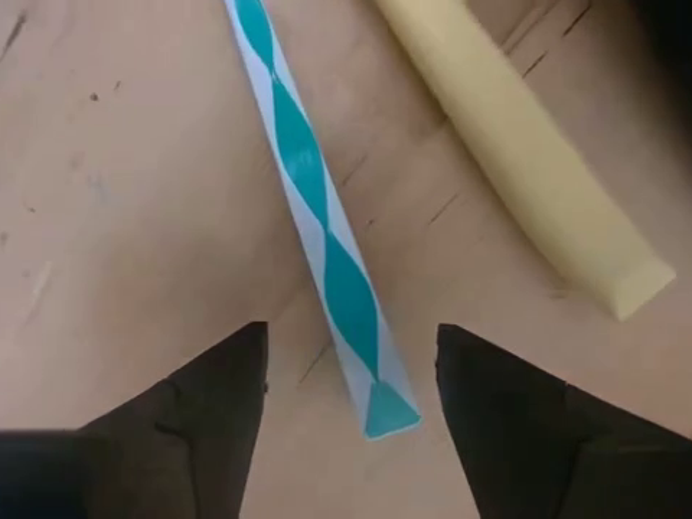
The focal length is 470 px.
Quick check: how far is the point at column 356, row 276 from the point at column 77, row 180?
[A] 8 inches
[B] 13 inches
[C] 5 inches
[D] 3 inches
[D] 3 inches
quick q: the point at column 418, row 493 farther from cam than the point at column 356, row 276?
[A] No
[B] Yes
[B] Yes
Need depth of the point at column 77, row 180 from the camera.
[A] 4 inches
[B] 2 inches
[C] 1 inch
[A] 4 inches
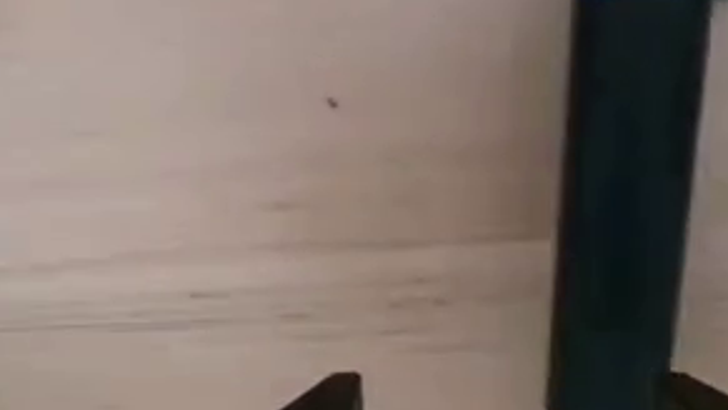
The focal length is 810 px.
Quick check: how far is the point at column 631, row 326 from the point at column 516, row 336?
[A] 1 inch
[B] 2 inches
[A] 1 inch
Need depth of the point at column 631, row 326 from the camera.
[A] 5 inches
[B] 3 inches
[A] 5 inches
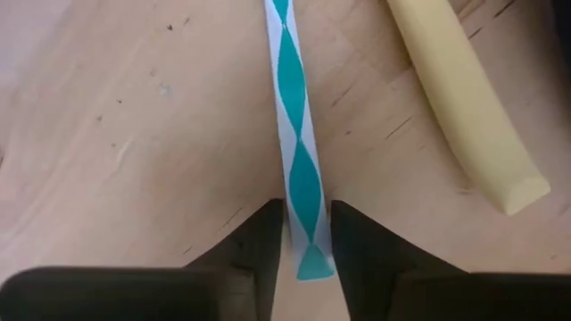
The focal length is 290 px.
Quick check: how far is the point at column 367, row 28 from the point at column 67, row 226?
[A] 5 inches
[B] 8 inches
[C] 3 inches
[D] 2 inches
[A] 5 inches
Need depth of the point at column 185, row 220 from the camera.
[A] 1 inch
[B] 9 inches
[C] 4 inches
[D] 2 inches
[C] 4 inches
